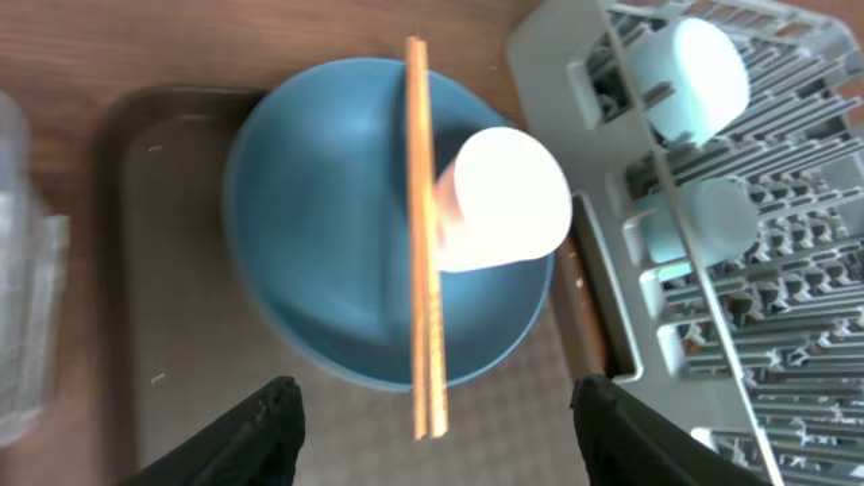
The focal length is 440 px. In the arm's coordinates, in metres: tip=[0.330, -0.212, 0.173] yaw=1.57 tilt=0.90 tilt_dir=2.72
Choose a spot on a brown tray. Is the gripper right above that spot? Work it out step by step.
Brown tray: at (196, 351)
Where the gripper would land: (287, 396)
Offset right in the picture ~ -0.049 m
Offset up in the picture ~ 0.022 m
Picture right, in the arm's axes = (cos(yaw), sin(yaw)) = (cos(1.57), sin(1.57)) = (0.001, 1.000)
Picture up, in the arm's axes = (-sin(yaw), cos(yaw)) = (-1.000, 0.001)
Move = offset right * picture right + offset up * picture up = -0.049 * (0.001, 1.000) + 0.022 * (-1.000, 0.001) = (-0.022, -0.049) m
New position = tip + move = (0.330, -0.212) + (-0.022, -0.049) = (0.308, -0.261) m
Distance to move = sqrt((-0.022)**2 + (-0.049)**2) = 0.054 m
Lined up (within 0.02 m)? 0.054 >= 0.02, so no
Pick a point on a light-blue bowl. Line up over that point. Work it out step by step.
Light-blue bowl: at (316, 223)
Where the gripper would land: (287, 396)
Offset right in the picture ~ 0.005 m
Offset up in the picture ~ 0.103 m
Picture right, in the arm's axes = (cos(yaw), sin(yaw)) = (cos(1.57), sin(1.57)) = (0.001, 1.000)
Picture up, in the arm's axes = (-sin(yaw), cos(yaw)) = (-1.000, 0.001)
Move = offset right * picture right + offset up * picture up = 0.005 * (0.001, 1.000) + 0.103 * (-1.000, 0.001) = (-0.103, 0.005) m
New position = tip + move = (0.330, -0.212) + (-0.103, 0.005) = (0.227, -0.207) m
Distance to move = sqrt((-0.103)**2 + 0.005**2) = 0.103 m
Lined up before moving (within 0.02 m)? 0.103 >= 0.02, so no
